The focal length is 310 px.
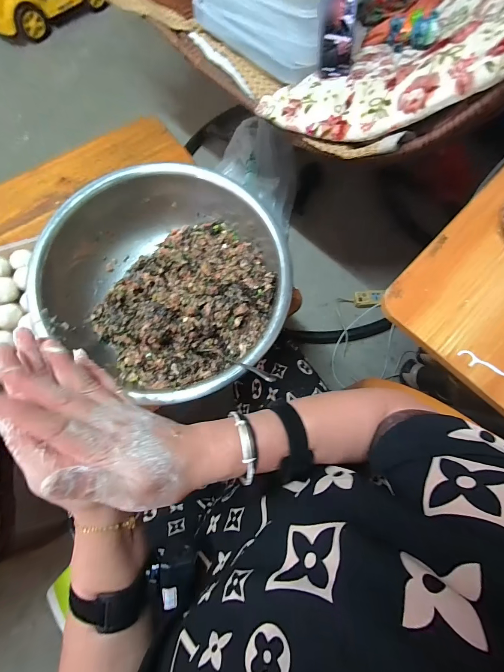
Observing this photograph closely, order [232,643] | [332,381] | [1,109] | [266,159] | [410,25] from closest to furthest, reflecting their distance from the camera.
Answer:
[232,643] < [410,25] < [332,381] < [266,159] < [1,109]

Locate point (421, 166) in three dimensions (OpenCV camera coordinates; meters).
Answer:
(0.640, -0.640, 1.157)

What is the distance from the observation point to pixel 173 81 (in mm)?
1470

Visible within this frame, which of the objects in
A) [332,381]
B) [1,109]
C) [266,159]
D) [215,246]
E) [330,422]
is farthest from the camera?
[1,109]

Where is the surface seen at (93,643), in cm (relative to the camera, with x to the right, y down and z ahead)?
(-13.5, 26.1, 26.0)

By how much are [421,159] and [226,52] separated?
0.810 m

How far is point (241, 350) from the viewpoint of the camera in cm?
47.8

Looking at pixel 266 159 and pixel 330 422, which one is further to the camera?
pixel 266 159

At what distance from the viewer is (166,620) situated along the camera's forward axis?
0.281 m

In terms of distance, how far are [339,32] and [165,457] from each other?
2.737 feet

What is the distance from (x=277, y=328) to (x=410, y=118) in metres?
0.422

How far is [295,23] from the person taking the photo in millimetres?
635

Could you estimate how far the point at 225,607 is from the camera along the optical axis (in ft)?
0.783

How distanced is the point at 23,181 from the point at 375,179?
1163mm

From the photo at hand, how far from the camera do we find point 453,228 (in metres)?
0.454

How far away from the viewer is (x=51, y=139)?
4.299ft

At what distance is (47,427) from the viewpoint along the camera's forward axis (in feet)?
0.690

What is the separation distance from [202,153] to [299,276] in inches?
26.52

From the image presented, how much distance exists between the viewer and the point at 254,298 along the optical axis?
1.569 ft

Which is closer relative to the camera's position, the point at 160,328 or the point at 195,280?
the point at 160,328

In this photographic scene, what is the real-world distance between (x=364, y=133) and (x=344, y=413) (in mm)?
532

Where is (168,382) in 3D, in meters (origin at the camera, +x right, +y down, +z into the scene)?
(-0.124, 0.068, 0.452)

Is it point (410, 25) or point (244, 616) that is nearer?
point (244, 616)
